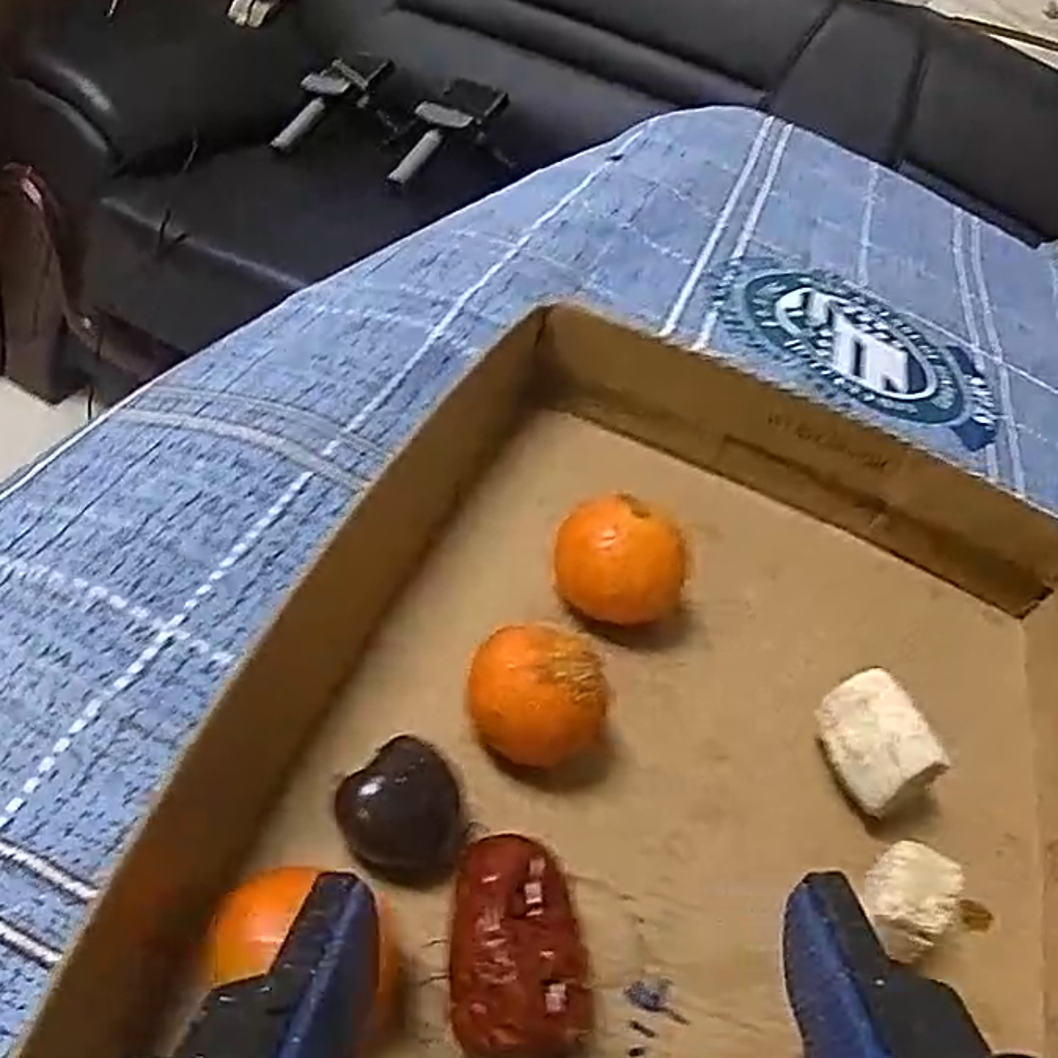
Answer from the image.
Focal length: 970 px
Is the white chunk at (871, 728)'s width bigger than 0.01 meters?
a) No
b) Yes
b
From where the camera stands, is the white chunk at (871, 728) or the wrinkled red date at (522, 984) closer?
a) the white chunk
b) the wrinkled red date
b
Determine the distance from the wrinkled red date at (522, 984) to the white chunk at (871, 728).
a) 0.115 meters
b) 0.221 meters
a
